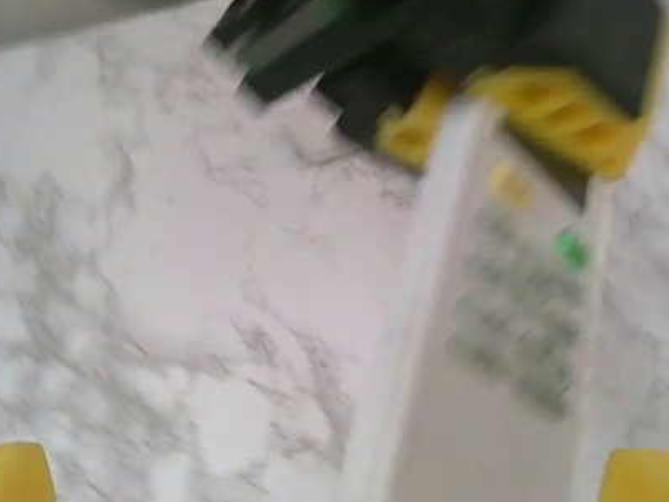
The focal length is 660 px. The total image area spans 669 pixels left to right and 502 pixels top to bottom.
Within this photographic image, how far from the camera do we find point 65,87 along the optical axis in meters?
0.540

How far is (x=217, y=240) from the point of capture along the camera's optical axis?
42.2 cm

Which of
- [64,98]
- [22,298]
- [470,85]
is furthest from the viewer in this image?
[64,98]

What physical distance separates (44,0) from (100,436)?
487mm

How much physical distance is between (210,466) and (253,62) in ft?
0.740

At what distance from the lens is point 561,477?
132mm

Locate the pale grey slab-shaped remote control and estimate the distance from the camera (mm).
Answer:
[490,389], 125 mm

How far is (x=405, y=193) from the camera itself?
1.506 feet

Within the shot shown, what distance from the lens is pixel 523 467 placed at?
0.126 m

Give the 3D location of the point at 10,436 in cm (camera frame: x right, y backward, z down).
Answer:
(-16.1, -32.4, 9.2)

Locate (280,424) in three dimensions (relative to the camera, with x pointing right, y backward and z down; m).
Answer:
(-0.027, -0.333, 0.088)

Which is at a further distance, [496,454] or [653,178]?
[653,178]

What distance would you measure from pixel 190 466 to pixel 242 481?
0.087 feet

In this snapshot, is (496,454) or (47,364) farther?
(47,364)

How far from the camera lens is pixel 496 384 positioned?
0.413 ft

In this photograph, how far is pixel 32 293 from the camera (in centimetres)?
38.7

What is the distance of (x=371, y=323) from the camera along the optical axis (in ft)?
1.245

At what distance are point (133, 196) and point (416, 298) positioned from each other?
1.192ft
